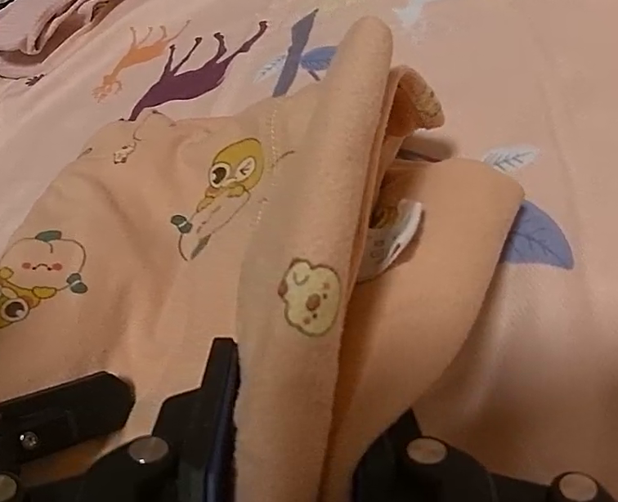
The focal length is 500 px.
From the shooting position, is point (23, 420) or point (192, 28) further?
point (192, 28)

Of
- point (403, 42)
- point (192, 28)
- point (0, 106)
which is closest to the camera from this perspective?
point (403, 42)

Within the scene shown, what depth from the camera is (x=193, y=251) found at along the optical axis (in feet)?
0.545

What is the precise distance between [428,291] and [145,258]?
0.110m

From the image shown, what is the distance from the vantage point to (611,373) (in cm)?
11.1

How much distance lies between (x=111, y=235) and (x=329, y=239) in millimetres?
117

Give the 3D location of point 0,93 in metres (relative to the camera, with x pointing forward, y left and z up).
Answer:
(0.425, 0.315, 0.159)

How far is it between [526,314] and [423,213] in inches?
1.71

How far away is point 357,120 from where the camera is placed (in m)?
0.101

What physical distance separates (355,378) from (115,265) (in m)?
0.111

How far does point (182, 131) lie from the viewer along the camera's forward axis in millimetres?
208

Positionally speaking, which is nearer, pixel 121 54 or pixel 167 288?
pixel 167 288

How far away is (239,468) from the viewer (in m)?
0.078

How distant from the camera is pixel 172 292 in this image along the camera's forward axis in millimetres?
163

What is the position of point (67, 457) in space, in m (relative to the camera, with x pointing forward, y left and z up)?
(0.131, 0.073, -0.064)

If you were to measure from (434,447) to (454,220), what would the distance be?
5.8 centimetres

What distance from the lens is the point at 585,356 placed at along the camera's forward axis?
11.6 cm

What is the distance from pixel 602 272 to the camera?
126mm

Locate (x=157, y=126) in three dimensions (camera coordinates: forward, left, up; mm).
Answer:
(213, 68, 56)

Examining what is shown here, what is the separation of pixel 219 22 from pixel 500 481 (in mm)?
318

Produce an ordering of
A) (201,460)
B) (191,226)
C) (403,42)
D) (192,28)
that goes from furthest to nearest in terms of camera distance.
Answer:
(192,28), (403,42), (191,226), (201,460)

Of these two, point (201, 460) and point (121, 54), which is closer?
point (201, 460)

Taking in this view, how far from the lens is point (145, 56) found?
32.7cm
